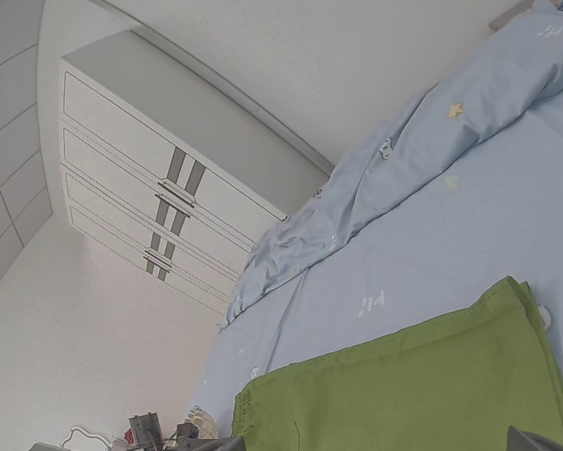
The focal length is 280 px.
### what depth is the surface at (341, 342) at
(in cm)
It's roughly 38.0cm from the lens.

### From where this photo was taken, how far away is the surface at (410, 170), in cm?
I'd say 49.1cm.

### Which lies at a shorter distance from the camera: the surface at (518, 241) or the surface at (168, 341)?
Going with the surface at (518, 241).

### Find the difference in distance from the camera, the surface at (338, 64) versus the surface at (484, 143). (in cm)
I'd say 99.3cm.

